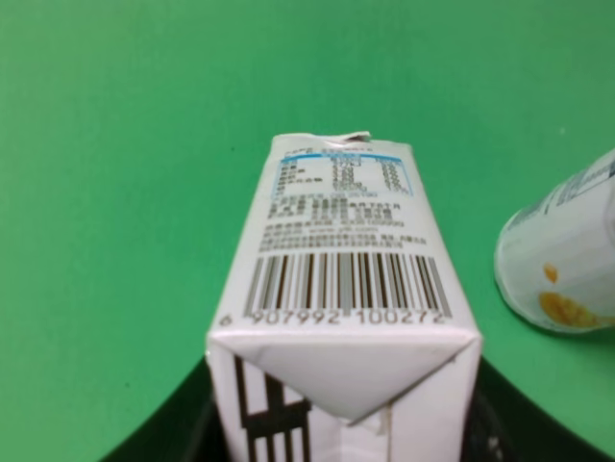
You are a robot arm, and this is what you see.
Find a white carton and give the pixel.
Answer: (346, 242)
